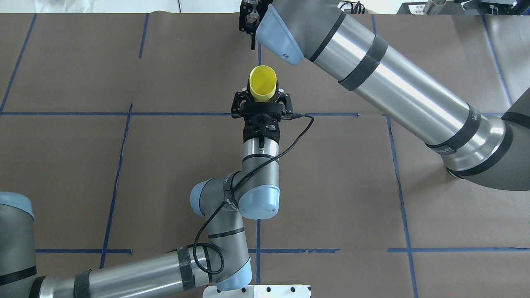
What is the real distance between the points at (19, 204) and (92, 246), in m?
0.319
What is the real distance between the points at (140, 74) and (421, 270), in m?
0.996
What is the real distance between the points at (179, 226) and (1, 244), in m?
0.377
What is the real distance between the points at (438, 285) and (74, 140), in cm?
107.8
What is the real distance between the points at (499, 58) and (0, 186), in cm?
159.4
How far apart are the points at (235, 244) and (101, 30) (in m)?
0.911
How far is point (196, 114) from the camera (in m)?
0.896
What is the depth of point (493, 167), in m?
0.392
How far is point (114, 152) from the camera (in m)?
0.852
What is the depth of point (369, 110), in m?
0.904
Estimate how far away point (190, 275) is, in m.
0.533
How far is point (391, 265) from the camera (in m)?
0.747
